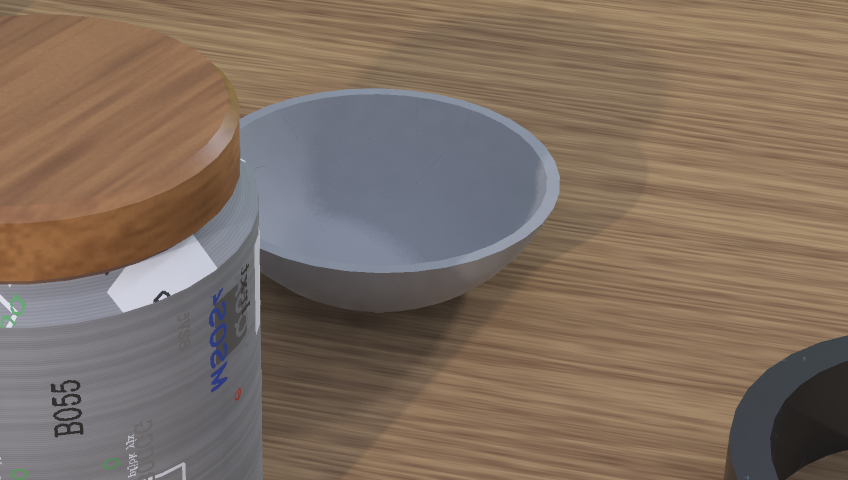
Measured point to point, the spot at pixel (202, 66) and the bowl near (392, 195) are 144 mm apart.
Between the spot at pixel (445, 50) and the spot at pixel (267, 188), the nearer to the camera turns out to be the spot at pixel (267, 188).
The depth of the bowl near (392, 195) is 523 mm.
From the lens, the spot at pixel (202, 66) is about 384 mm away.
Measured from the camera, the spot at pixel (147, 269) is 356 mm away.
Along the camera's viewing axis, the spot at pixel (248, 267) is 377 mm out.
